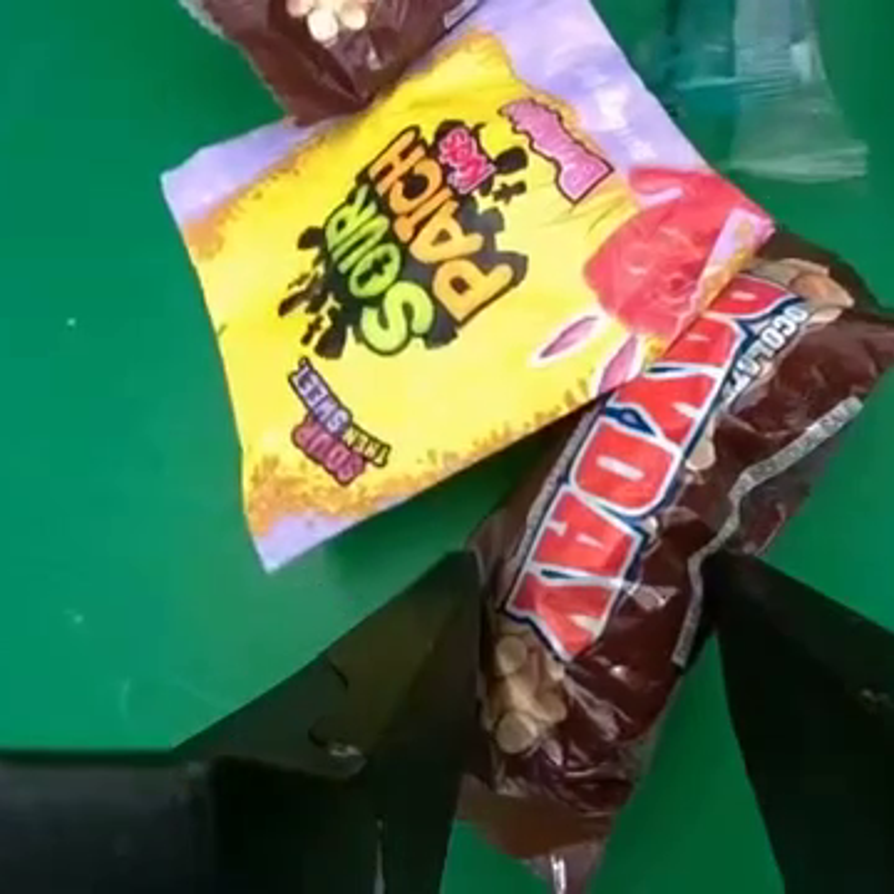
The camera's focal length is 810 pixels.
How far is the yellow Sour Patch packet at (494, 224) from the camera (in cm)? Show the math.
Real span ≈ 6.8 cm
Endpoints: (228, 365), (676, 129)
Span in pixels = sqrt((676 - 228)^2 + (365 - 129)^2) = 506 px
Depth = focal length * real span / span in pixels = 810 * 6.8 / 506 = 10.9 cm
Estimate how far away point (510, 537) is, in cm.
9.9
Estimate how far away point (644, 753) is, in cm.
9.6
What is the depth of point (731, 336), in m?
0.093
